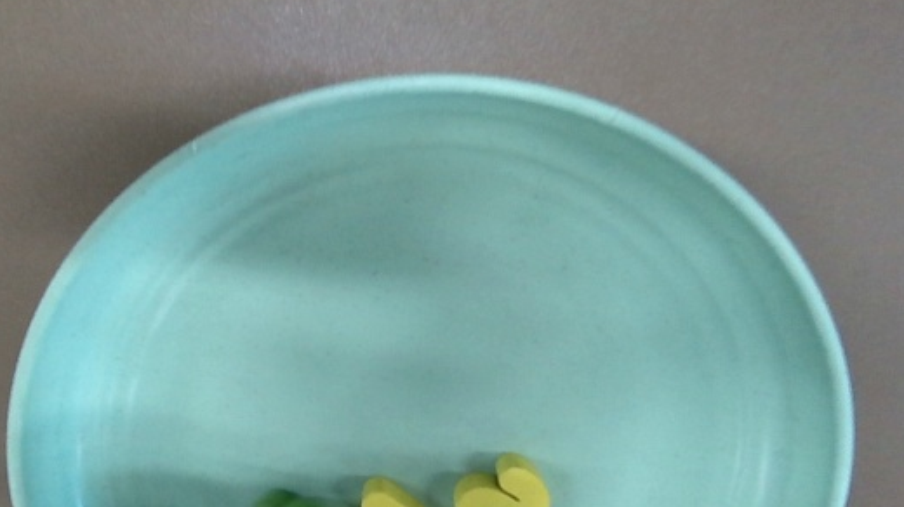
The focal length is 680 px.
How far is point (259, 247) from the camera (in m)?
0.16
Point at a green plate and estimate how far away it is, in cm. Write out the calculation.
Position in the image: (545, 309)
Edge pixels: (26, 339), (851, 421)
Span in the image = sqrt((851 - 26)^2 + (421 - 339)^2) = 829 px
Actual span: about 18.3 cm
Distance = focal length * actual span / span in the image = 680 * 18.3 / 829 = 15.0 cm
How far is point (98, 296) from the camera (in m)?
0.15
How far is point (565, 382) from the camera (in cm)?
17.2
